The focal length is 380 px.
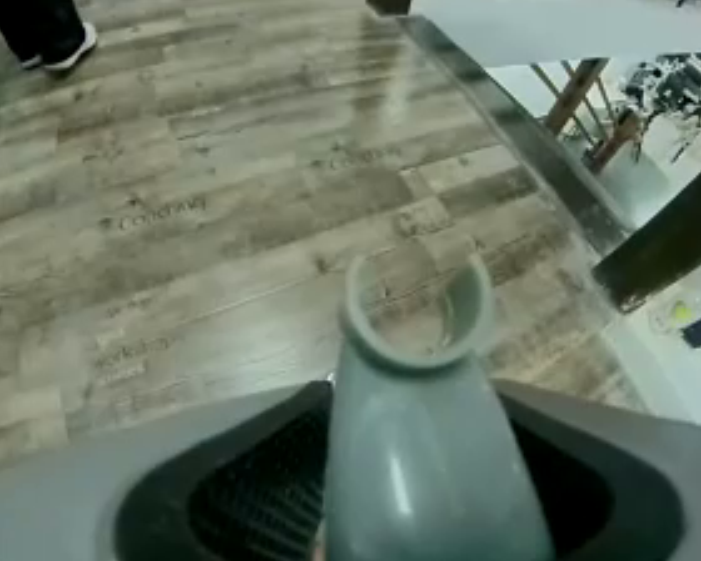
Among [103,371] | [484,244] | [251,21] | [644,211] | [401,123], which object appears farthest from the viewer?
[644,211]

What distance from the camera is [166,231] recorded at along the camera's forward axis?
0.883 meters

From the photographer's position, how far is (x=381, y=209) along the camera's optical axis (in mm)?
974

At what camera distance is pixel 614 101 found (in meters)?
3.929

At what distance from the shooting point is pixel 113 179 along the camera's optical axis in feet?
3.032

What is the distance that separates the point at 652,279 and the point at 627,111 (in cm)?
455.8

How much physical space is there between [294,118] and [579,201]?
95.0 cm

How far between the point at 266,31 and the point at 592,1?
7.255ft

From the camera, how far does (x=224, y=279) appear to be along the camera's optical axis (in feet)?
2.796

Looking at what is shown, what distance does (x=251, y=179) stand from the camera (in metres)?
0.973

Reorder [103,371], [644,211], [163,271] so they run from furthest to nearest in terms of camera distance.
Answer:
1. [644,211]
2. [163,271]
3. [103,371]

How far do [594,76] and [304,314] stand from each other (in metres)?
3.348

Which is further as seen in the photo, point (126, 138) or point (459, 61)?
point (459, 61)

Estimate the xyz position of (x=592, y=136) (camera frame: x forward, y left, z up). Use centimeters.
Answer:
(363.7, -280.1, 158.3)

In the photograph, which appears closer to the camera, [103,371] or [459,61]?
[103,371]

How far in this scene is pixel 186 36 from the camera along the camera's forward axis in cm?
121.8

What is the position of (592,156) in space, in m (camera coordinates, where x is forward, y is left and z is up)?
(3.548, -2.688, 1.297)

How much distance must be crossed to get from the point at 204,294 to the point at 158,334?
12.9 centimetres

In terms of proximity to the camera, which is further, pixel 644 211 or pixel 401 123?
pixel 644 211

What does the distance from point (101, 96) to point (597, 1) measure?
293.6 centimetres

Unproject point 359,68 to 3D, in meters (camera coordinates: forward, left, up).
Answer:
(1.228, -0.023, 0.763)

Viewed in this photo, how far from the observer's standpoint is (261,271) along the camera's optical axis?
0.870 m

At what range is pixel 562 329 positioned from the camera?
881 mm
